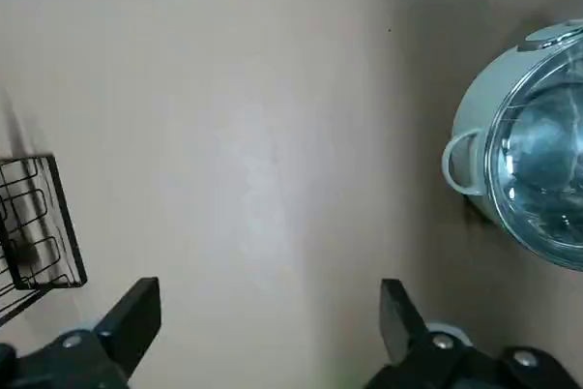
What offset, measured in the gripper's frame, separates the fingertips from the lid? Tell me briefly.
Move 30.2 cm right, 2.1 cm up and 29.7 cm forward.
